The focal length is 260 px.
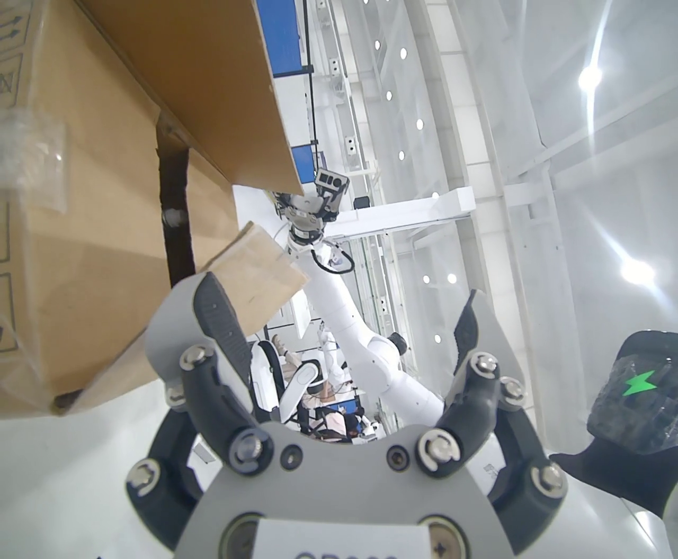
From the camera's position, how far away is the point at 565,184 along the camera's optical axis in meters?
3.892

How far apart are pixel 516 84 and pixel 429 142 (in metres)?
1.780

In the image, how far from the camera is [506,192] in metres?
4.437

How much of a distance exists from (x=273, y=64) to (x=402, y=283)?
5876 millimetres

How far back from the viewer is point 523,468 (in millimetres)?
63

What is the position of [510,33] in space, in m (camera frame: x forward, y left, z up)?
(3.794, -2.746, 4.111)

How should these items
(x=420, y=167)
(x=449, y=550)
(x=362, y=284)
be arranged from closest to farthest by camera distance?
(x=449, y=550)
(x=420, y=167)
(x=362, y=284)

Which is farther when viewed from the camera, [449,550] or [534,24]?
[534,24]

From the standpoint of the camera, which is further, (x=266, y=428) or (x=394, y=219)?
(x=394, y=219)

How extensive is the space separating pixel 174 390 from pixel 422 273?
24.073 feet

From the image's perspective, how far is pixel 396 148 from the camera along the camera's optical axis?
643.3 cm

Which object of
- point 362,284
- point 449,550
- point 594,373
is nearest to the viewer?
point 449,550

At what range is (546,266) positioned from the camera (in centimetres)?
446.6

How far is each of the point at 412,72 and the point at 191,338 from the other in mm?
7046

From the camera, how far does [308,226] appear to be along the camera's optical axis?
45.8 centimetres

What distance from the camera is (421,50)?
500.3cm

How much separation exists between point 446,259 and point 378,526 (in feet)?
21.084

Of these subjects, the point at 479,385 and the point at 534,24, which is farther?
the point at 534,24

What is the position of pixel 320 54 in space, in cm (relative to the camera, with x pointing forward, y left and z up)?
(561.3, 58.1, 520.1)

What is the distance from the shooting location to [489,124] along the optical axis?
4.496 m

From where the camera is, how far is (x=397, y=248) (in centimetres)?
713.1

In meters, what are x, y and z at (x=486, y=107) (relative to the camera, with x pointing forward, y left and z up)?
(4.543, -2.626, 3.223)

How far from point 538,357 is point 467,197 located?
11.522ft
